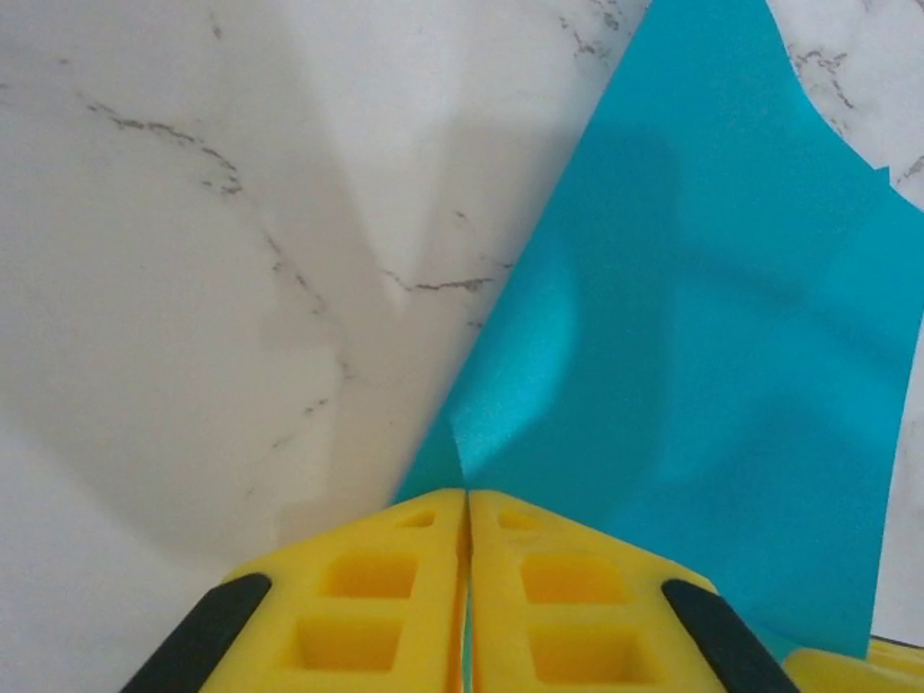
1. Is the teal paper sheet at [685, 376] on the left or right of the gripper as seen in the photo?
Right
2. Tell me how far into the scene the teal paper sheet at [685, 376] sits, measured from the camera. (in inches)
4.2 inches
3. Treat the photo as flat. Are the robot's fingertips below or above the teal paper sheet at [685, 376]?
Below
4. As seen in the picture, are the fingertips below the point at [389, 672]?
No
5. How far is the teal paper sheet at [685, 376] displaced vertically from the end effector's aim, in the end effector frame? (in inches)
0.6 inches up
